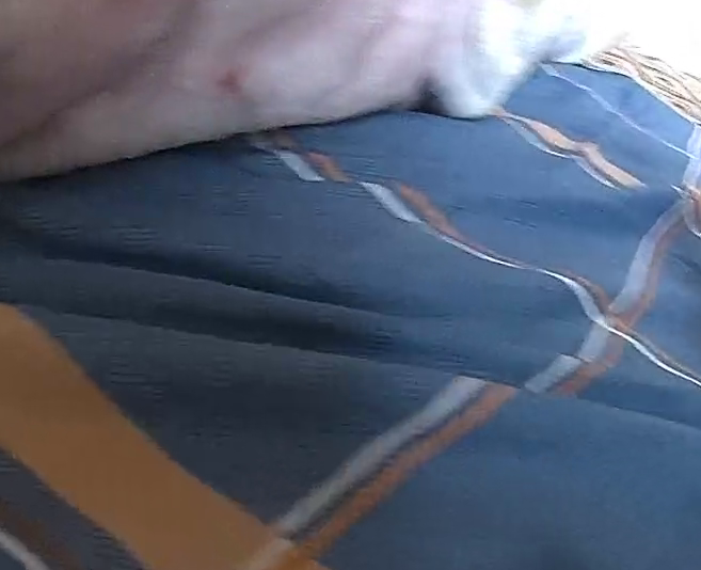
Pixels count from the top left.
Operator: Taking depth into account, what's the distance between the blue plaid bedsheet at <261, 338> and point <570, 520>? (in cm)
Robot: My estimate is 10.0 centimetres.
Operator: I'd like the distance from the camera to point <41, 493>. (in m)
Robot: Somewhere near 0.126 metres.
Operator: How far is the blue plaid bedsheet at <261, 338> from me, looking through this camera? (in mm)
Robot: It's 184 millimetres away.
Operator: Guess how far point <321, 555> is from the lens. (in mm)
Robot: 138 millimetres from the camera.
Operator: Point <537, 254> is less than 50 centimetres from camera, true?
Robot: Yes
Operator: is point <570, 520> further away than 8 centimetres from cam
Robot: Yes
